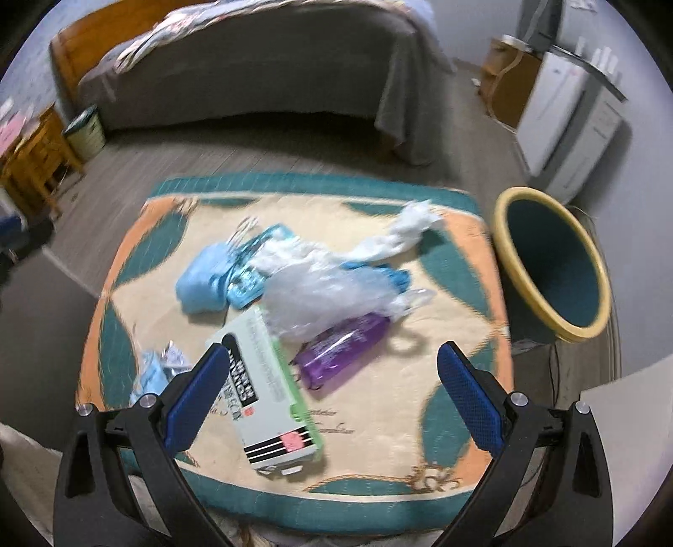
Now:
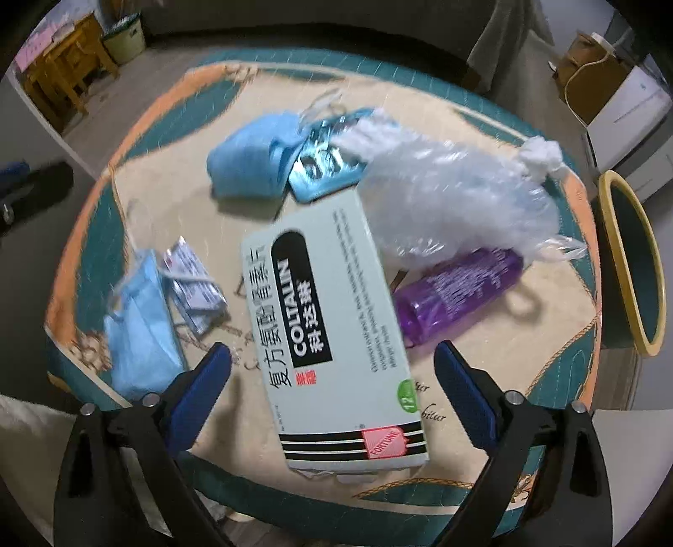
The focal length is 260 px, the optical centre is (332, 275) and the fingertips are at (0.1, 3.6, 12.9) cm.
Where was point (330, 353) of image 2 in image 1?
[256, 396]
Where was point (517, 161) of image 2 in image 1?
[390, 234]
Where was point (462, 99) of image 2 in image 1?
[348, 190]
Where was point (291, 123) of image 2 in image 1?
[222, 254]
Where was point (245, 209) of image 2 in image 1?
[205, 319]
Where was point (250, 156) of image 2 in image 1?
[199, 288]
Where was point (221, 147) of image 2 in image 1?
[181, 280]
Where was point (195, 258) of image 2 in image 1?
[181, 354]
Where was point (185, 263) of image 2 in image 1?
[176, 357]
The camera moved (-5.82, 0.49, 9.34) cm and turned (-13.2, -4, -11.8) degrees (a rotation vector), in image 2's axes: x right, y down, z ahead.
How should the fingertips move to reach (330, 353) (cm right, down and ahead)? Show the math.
Same point in image 1: (256, 396)
Lens distortion: too large to triangulate
Depth by eye ~ 10.4 cm
Right of the camera = (x - centre x) * depth / focal length = (330 - 332) * 10.4 / 260 = -0.1 cm
Down from the camera = (y - centre y) * depth / focal length = (353 - 275) * 10.4 / 260 = 3.1 cm
Offset = (right, down, depth) - fingertips = (-0.1, 3.1, 10.4) - (0.1, 3.6, 12.9) = (-0.2, -0.5, -2.5) cm
If I closed now, would that point be between the fingertips? maybe
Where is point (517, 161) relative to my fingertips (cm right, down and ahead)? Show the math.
Same point in image 1: (390, 234)
Lens distortion: too large to triangulate
Depth by eye ~ 15.7 cm
Right of the camera ~ 15.2 cm
Down from the camera ~ -9.3 cm
Offset = (right, down, depth) - fingertips = (15.2, -9.3, 15.7) - (0.1, 3.6, 12.9) = (15.1, -12.9, 2.8) cm
If I closed now, would that point be between the fingertips? no
